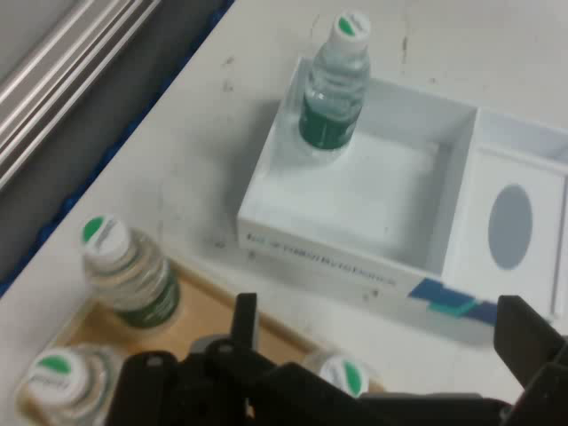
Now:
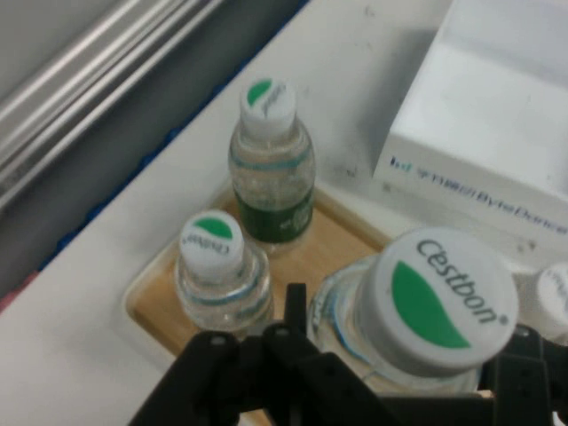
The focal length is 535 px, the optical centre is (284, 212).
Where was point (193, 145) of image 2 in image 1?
[72, 235]
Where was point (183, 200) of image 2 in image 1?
[65, 289]
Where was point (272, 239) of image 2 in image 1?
[145, 326]
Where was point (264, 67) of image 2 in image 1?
[134, 150]
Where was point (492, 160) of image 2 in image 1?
[339, 218]
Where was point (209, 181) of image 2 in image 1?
hidden
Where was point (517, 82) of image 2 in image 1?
[359, 142]
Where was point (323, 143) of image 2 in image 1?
[192, 219]
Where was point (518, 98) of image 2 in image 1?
[360, 157]
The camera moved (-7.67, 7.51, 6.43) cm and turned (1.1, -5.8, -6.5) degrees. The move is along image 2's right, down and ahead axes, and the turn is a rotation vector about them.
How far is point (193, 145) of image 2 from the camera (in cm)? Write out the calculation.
Same point in image 1: (72, 235)
Lens distortion: small
With the camera's turn undone = (72, 235) rotated by (-1.1, 5.8, 6.5) degrees = (130, 224)
Parallax in y = 224 − 145 = 79 px
Pixels from centre = 224 − 212 = 12 px
Depth = (focal length × move down − pixels from centre × move ahead) / parallax = (535 × 7.51 − 12 × 6.43) / 79 = (4017.85 − 77.16) / 79 = 3940.69 / 79 = 49.9 cm
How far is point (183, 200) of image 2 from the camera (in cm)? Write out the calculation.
Same point in image 1: (65, 289)
Lens distortion: small
With the camera's turn undone = (65, 289) rotated by (-1.1, 5.8, 6.5) degrees = (118, 275)
Parallax in y = 275 − 200 = 75 px
Pixels from centre = 275 − 212 = 63 px
Depth = (focal length × move down − pixels from centre × move ahead) / parallax = (535 × 7.51 − 63 × 6.43) / 75 = (4017.85 − 405.09) / 75 = 3612.76 / 75 = 48.2 cm
